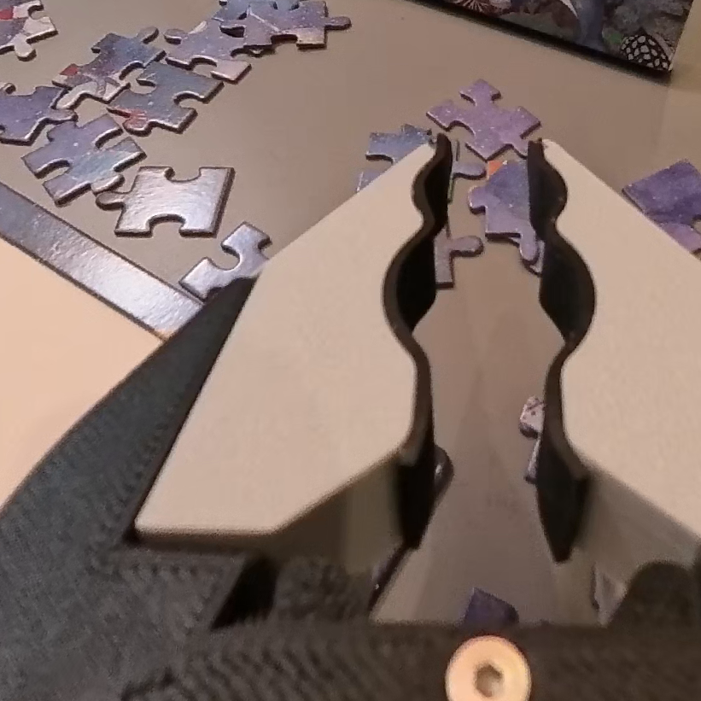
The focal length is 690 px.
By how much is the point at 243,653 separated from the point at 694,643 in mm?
34

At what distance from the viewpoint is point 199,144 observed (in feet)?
0.809

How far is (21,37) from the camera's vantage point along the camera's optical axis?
28.4 centimetres

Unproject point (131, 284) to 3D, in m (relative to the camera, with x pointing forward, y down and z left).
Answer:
(0.223, -0.023, 0.062)

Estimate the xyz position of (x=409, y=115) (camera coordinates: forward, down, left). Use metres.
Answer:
(0.239, -0.086, -0.021)

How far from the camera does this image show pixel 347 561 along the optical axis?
77 mm

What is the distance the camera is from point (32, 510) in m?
0.077

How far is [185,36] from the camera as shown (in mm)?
272

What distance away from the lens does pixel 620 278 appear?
8.9cm

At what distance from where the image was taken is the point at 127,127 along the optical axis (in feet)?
0.831

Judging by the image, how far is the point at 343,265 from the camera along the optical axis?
99 mm

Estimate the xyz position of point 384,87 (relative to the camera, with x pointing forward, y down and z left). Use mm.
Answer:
(246, -99, -12)

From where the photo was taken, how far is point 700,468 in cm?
6.8
